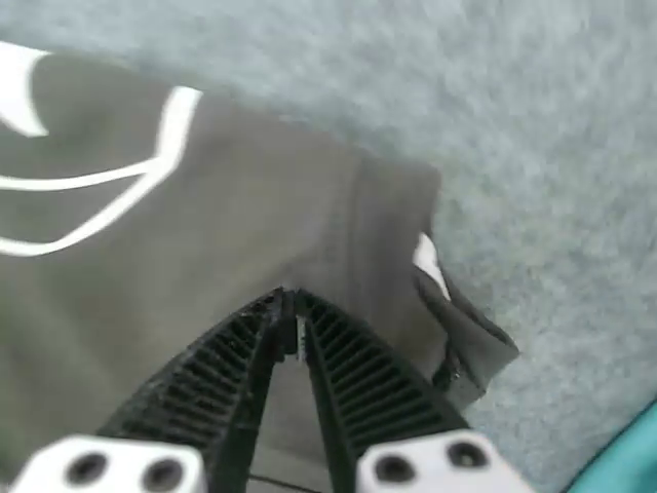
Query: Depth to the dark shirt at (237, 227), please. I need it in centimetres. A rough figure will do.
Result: Approx. 14 centimetres
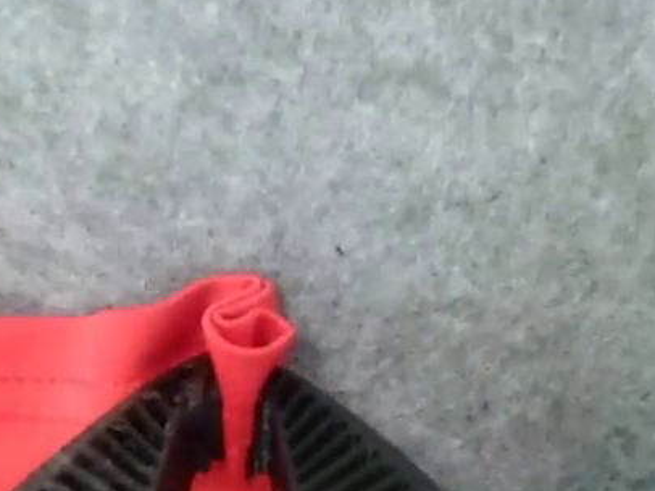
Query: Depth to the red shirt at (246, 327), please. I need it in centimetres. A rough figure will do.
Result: Approx. 11 centimetres
